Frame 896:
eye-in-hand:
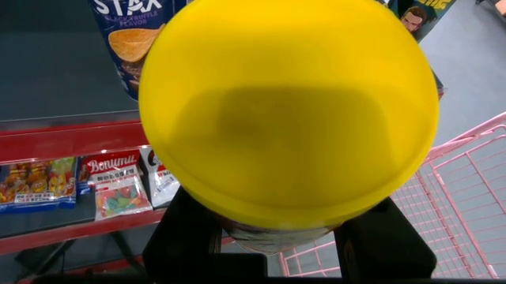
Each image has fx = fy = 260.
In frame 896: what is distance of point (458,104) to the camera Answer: It's 182.6 cm away.
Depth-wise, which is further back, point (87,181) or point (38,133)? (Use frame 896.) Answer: That would be point (87,181).
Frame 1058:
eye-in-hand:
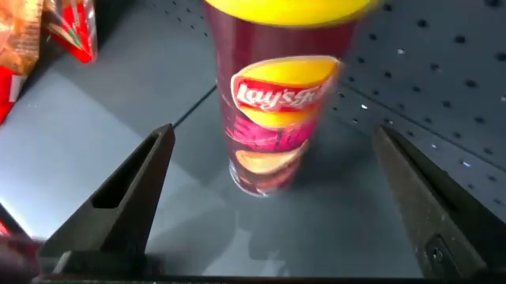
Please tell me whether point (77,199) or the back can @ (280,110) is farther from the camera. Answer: Point (77,199) is farther.
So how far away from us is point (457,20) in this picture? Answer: 17.1 cm or so.
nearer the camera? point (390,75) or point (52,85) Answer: That's point (390,75).
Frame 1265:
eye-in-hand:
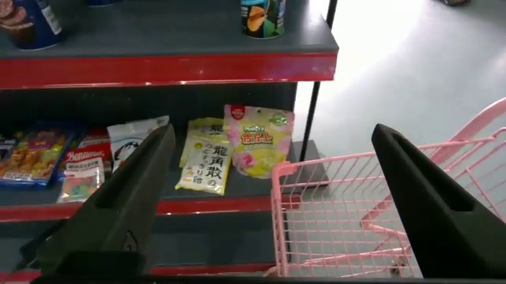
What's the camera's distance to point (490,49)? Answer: About 204.0 cm.
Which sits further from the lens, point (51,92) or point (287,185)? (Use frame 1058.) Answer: Point (51,92) is the more distant one.
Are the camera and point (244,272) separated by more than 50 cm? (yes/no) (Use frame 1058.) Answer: No
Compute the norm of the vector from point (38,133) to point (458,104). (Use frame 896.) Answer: Roughly 229.7 cm.
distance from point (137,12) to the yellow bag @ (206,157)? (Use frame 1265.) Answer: It comes to 39.9 cm.
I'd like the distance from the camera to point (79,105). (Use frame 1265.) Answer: Approximately 83.0 cm.
